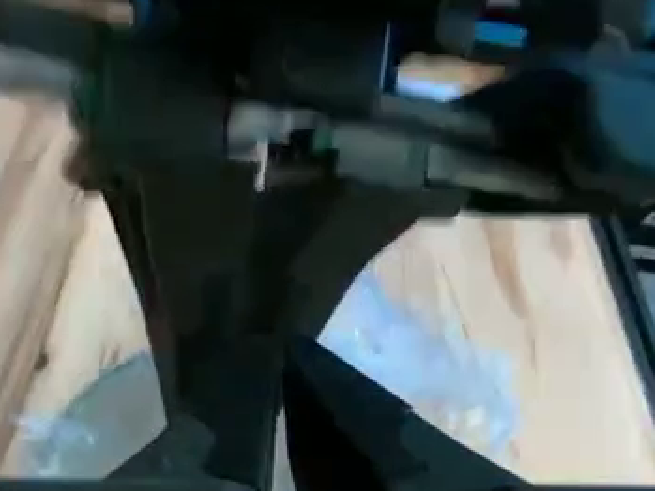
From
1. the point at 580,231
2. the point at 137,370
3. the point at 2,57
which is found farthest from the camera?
the point at 580,231

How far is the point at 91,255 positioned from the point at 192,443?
0.806 ft

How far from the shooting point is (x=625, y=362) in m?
0.335

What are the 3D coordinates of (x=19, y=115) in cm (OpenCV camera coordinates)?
(-18.5, -7.9, 34.3)

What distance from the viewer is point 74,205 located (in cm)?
30.6

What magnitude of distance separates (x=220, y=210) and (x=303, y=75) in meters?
0.032

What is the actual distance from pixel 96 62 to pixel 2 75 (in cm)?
1.7

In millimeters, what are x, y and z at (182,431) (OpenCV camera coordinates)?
(-16, 21, 67)

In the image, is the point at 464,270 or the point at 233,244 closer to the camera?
the point at 233,244

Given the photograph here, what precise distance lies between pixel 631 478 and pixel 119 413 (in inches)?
9.06

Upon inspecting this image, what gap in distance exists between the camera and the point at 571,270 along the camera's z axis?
369 mm

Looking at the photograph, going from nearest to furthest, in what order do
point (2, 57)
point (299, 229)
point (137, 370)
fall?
point (2, 57) → point (299, 229) → point (137, 370)

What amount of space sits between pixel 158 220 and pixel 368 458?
0.075 m

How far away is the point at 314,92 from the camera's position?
12.4cm

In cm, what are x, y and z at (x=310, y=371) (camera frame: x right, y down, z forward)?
(-0.3, 1.8, 8.8)

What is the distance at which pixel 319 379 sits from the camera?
3.36 inches

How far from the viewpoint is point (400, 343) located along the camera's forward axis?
0.308 meters

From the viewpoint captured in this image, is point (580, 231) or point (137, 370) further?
point (580, 231)

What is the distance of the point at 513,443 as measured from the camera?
0.939 feet

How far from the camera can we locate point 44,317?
25.9cm

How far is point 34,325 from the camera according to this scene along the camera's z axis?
0.256 m

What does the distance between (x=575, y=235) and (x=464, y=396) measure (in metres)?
0.146
